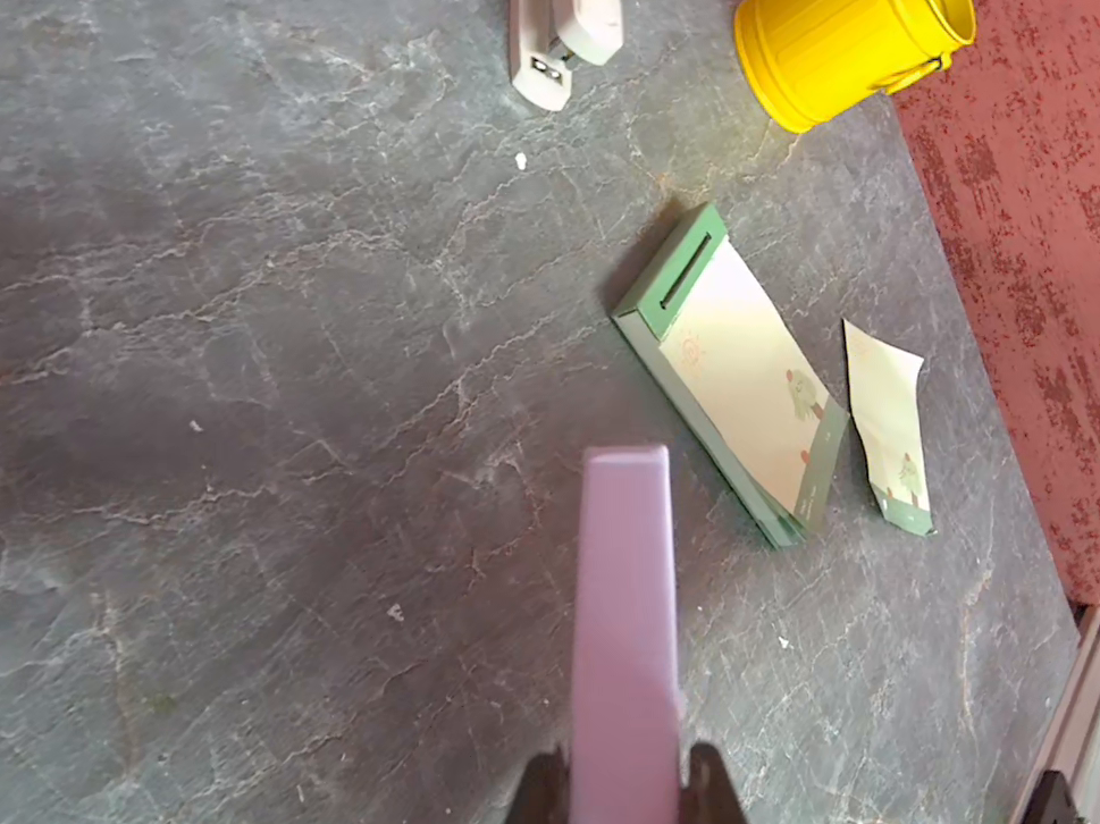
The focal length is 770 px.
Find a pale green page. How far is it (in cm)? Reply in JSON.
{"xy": [731, 349], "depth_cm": 38.0}
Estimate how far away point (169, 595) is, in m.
0.202
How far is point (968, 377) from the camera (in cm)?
62.3
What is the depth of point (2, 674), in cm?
17.6
